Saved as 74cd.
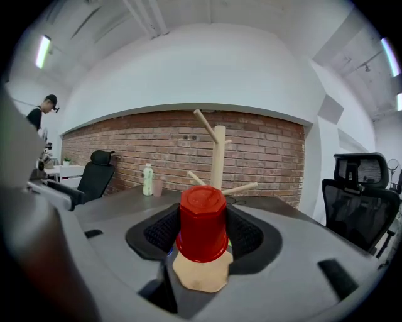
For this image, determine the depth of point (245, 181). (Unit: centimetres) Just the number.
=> 69.7
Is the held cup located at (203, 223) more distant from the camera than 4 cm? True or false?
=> true
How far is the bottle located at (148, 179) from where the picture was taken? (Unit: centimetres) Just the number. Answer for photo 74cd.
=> 58.0
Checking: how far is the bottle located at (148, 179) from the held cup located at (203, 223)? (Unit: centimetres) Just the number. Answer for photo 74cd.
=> 62.4
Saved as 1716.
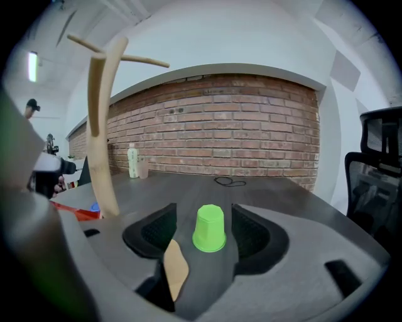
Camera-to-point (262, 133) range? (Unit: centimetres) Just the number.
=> 52.2
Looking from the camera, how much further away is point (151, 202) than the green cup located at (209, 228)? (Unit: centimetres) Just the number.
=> 15.7
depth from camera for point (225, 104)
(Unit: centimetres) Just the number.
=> 54.7
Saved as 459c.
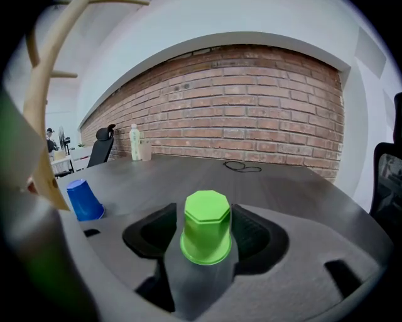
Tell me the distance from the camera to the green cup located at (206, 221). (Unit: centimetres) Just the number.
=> 7.6
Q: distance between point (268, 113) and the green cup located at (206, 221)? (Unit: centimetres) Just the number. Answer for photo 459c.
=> 54.6
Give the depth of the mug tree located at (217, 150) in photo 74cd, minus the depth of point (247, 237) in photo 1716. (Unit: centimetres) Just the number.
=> 10.4
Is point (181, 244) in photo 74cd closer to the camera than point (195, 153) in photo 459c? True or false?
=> true
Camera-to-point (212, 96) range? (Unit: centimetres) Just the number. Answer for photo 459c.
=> 47.1
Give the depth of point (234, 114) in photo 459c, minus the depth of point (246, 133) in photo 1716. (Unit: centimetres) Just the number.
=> -8.5
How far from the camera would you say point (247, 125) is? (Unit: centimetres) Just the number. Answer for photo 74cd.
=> 71.1
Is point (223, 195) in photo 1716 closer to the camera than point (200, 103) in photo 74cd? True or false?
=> true
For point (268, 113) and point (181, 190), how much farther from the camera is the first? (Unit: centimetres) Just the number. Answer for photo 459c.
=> 15.1
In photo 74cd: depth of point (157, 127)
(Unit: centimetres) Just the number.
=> 79.4
